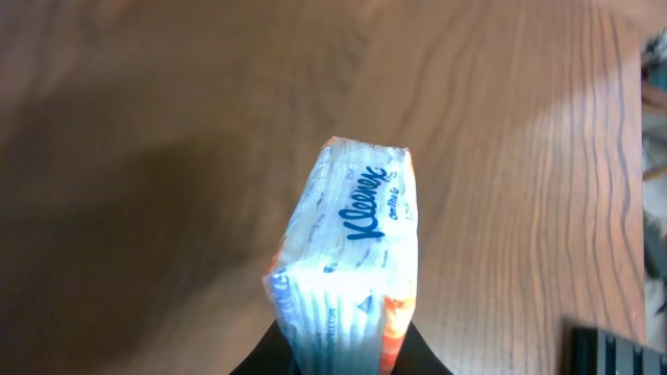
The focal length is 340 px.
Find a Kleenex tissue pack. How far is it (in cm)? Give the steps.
Position in the image: (349, 250)
Opposite edges: (275, 255), (417, 255)
Size in the image = 417 - 275 = 142 px
True size ≈ 2.7 cm
Depth = focal length × true size / size in the image = 340 × 2.7 / 142 = 6.5 cm
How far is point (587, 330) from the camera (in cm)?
23.0
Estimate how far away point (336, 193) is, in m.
0.073
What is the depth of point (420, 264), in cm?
23.1
